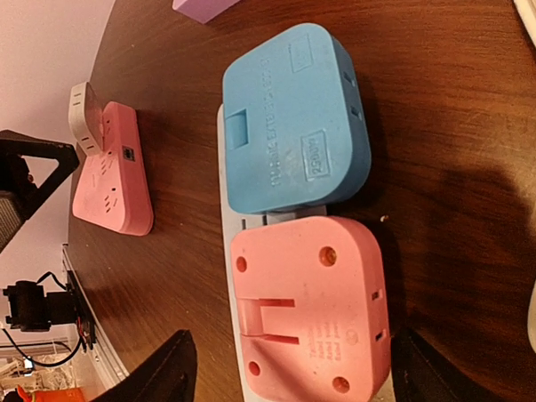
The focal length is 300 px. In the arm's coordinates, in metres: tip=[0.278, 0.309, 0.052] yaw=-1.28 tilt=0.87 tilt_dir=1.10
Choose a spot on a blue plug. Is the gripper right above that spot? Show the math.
Blue plug: pixel (289, 123)
Going straight down, the gripper lands at: (293, 348)
Error right in the image ≈ 0.005 m
Error up in the image ≈ 0.075 m
Image right, in the arm's axes = (cos(yaw), sin(yaw)) = (cos(-1.28), sin(-1.28)) = (0.287, -0.958)
Image up, in the arm's axes = (-sin(yaw), cos(yaw)) = (0.958, 0.287)
Move = error right × image right + error up × image up = 0.005 × (0.287, -0.958) + 0.075 × (0.958, 0.287) = (0.073, 0.017) m
Target = tip + move = (0.278, 0.309) + (0.073, 0.017) = (0.351, 0.326) m
Distance to move = √(0.073² + 0.017²) = 0.075 m
Lined up (within 0.02 m)? 0.075 ≥ 0.02, so no
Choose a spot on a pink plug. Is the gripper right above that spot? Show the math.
Pink plug: pixel (306, 309)
Going straight down, the gripper lands at: (293, 348)
Error right in the image ≈ 0.009 m
Error up in the image ≈ 0.016 m
Image right, in the arm's axes = (cos(yaw), sin(yaw)) = (cos(-1.28), sin(-1.28)) = (0.287, -0.958)
Image up, in the arm's axes = (-sin(yaw), cos(yaw)) = (0.958, 0.287)
Move = error right × image right + error up × image up = 0.009 × (0.287, -0.958) + 0.016 × (0.958, 0.287) = (0.018, -0.004) m
Target = tip + move = (0.278, 0.309) + (0.018, -0.004) = (0.296, 0.305) m
Distance to move = √(0.018² + (-0.004)²) = 0.018 m
Lined up (within 0.02 m)? 0.018 < 0.02, so yes
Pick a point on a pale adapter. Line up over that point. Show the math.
Pale adapter: pixel (82, 113)
Going straight down, the gripper lands at: (293, 348)
Error right in the image ≈ -0.205 m
Error up in the image ≈ 0.138 m
Image right, in the arm's axes = (cos(yaw), sin(yaw)) = (cos(-1.28), sin(-1.28)) = (0.287, -0.958)
Image up, in the arm's axes = (-sin(yaw), cos(yaw)) = (0.958, 0.287)
Move = error right × image right + error up × image up = -0.205 × (0.287, -0.958) + 0.138 × (0.958, 0.287) = (0.073, 0.236) m
Target = tip + move = (0.278, 0.309) + (0.073, 0.236) = (0.351, 0.545) m
Distance to move = √(0.073² + 0.236²) = 0.247 m
Lined up to begin with (within 0.02 m)? 0.247 ≥ 0.02, so no
